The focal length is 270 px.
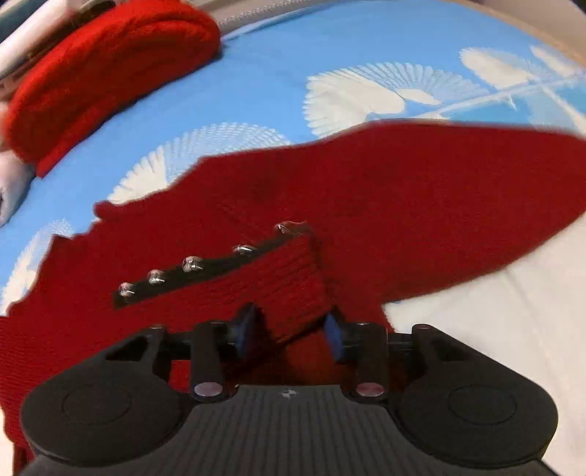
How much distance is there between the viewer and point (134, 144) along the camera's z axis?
0.441m

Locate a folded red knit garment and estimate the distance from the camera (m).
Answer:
[109, 66], 0.403 m

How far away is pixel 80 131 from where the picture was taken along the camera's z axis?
19.54 inches

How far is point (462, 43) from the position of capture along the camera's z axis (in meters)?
0.423

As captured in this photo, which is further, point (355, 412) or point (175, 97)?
point (175, 97)

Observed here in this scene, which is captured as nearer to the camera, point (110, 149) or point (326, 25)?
point (110, 149)

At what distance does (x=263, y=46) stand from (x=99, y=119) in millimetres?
453

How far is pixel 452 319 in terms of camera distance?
7.05 inches

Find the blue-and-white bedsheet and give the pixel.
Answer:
(293,55)

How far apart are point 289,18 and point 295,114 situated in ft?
2.257

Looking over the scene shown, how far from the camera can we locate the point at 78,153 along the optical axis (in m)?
0.528

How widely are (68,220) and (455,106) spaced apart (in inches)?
25.83

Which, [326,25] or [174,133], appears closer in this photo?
[174,133]

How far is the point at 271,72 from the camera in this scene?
17.83 inches

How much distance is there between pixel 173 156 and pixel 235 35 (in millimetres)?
624

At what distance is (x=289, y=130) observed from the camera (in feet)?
1.095

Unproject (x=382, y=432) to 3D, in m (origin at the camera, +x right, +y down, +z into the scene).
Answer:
(0.018, 0.037, 0.043)

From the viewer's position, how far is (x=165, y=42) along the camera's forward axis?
1.398 ft

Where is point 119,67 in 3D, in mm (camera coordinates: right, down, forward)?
(-378, -397, 421)

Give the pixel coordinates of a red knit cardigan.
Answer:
(403,190)
